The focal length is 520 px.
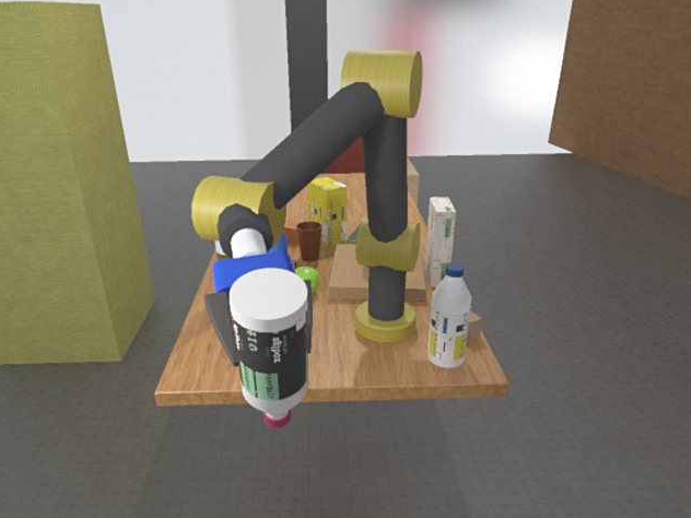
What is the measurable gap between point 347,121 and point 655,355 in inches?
86.67

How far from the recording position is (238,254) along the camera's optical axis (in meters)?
0.622

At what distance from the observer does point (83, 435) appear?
1.862 metres

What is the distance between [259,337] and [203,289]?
30.44 inches

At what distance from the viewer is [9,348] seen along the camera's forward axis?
2.210 m

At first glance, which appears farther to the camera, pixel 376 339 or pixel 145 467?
pixel 145 467

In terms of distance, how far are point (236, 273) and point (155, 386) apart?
1.738 meters

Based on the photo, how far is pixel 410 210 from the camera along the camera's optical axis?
1644 millimetres

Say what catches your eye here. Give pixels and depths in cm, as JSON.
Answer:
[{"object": "bottle", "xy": [449, 319], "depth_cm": 87.0}, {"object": "box", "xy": [438, 239], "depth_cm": 113.1}, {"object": "cup", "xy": [309, 239], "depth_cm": 127.0}]

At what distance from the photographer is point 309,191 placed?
4.563 feet

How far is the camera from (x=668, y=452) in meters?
1.812

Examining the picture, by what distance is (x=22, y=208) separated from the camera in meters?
1.950

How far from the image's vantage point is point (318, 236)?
127.9cm

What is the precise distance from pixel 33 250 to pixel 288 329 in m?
1.983

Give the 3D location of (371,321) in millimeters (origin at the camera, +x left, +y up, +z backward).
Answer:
(-49, -119, -982)

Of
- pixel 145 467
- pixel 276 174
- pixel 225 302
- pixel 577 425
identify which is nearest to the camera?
pixel 225 302

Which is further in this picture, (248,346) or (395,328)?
(395,328)

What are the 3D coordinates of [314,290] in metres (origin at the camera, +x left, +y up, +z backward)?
(0.068, -0.068, -1.127)
